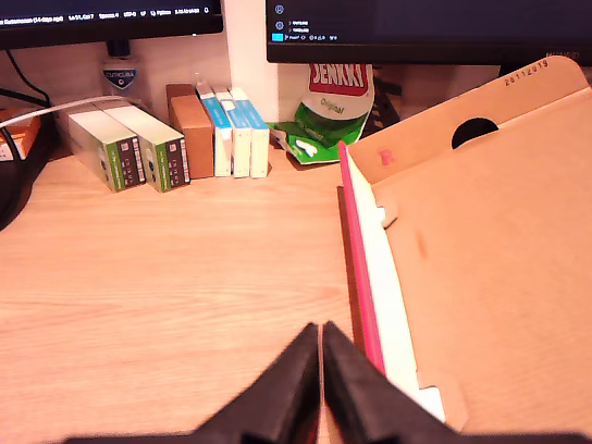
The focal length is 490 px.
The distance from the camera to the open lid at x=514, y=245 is 299 millimetres.
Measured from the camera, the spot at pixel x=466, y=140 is 439 millimetres away.
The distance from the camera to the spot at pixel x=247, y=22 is 557 millimetres.
